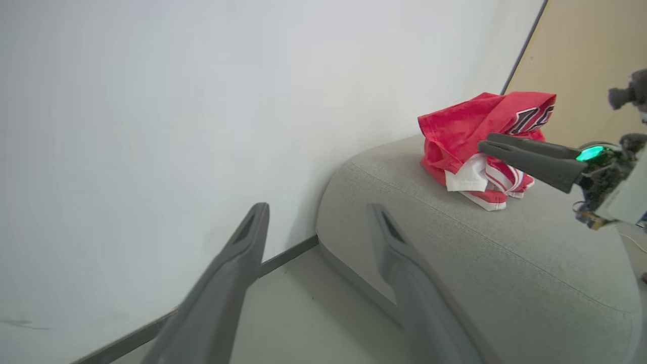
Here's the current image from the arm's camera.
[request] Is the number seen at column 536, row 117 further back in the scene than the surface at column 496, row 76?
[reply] no
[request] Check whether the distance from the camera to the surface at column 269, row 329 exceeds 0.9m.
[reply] no
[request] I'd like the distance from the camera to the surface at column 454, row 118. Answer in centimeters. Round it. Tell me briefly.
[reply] The distance from the camera to the surface at column 454, row 118 is 44cm.
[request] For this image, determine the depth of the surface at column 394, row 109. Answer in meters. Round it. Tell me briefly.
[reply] Looking through the camera, the surface at column 394, row 109 is about 0.70m away.
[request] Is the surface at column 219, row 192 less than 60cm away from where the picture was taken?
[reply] yes
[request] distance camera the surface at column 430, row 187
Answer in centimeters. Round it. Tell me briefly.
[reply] The depth of the surface at column 430, row 187 is 45cm.
